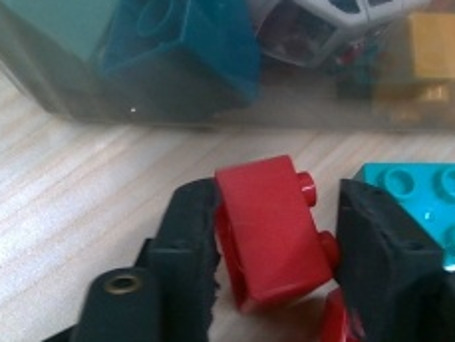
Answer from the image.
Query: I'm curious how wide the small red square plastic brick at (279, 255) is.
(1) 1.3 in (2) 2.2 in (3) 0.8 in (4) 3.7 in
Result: 3
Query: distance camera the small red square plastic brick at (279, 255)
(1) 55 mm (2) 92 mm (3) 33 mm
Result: 2
